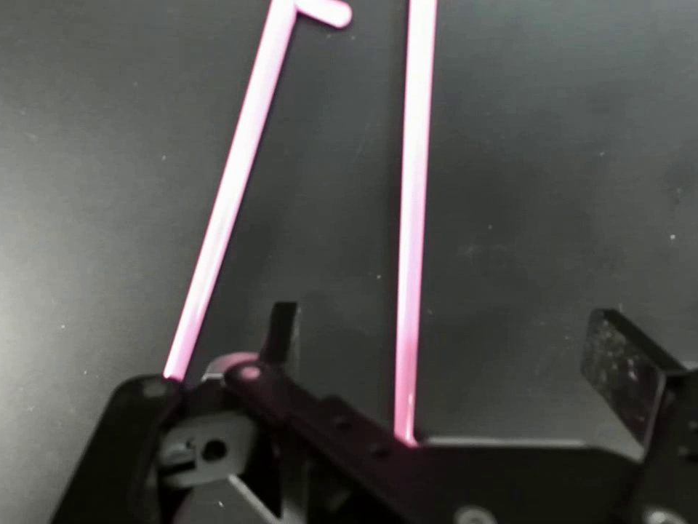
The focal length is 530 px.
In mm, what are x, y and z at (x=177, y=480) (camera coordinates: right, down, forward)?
(-36, 46, 111)

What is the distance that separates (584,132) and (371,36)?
0.228ft

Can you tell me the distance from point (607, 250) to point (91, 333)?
0.183 meters

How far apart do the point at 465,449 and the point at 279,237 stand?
0.103m

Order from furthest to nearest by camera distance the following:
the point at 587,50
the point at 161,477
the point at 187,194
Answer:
the point at 187,194
the point at 587,50
the point at 161,477

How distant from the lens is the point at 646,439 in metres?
0.132

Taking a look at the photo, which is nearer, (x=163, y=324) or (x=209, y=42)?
(x=209, y=42)

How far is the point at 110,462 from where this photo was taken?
0.285 ft

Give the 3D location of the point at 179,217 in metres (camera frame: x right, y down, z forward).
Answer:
(-0.057, -0.015, 0.178)

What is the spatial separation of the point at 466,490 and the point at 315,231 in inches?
4.47

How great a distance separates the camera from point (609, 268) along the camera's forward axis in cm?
17.6

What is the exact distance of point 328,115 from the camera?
0.163 meters

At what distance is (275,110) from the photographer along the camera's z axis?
164mm

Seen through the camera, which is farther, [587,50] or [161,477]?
[587,50]

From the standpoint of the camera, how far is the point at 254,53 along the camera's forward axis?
0.518 feet

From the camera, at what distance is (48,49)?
160mm

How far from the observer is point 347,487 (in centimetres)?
8.2
